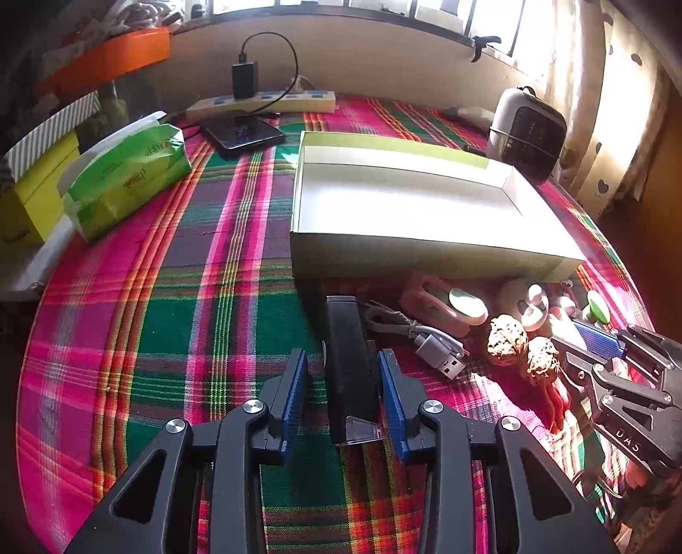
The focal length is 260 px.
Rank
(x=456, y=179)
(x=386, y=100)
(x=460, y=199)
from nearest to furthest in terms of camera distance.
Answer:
(x=460, y=199) < (x=456, y=179) < (x=386, y=100)

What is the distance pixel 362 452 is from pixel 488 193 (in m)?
0.281

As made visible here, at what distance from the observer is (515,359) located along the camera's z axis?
0.388 feet

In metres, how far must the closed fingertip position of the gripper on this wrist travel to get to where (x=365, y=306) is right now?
0.031

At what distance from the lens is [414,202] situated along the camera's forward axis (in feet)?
0.704

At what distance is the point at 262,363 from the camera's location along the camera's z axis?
0.126m

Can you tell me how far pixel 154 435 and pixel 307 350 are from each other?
0.320 feet

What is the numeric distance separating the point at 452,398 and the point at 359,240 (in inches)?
3.82

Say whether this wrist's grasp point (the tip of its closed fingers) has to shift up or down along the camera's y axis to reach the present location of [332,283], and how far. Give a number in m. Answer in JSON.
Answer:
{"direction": "up", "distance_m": 0.039}

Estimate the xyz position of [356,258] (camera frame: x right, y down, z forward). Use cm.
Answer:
(0.9, -1.8, 14.4)

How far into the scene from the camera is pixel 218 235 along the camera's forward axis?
17.4cm

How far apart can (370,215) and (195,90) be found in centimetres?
51.9

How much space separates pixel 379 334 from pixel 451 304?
4.3cm

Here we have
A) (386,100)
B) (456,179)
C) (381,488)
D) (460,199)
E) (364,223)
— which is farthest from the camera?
(386,100)

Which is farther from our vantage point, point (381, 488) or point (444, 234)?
point (444, 234)

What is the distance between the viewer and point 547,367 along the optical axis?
0.350ft

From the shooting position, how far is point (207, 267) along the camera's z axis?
0.156 metres

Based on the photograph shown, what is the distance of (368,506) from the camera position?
0.089 metres

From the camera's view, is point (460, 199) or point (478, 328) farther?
point (460, 199)

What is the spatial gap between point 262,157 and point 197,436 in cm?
25.9

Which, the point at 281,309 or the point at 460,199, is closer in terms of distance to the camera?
the point at 281,309

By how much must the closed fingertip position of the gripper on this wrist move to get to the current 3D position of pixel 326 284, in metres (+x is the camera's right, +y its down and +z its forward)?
(-0.008, -0.038, 0.026)

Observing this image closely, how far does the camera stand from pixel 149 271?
0.150 metres

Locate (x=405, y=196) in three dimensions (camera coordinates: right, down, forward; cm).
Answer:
(5.7, -8.3, 21.8)

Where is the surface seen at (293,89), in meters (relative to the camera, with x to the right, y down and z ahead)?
(-0.080, -0.341, 0.346)

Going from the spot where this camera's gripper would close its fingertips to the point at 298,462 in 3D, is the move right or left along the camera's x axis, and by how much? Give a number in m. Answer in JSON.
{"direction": "left", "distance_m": 0.019}

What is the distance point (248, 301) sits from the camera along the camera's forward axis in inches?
5.72
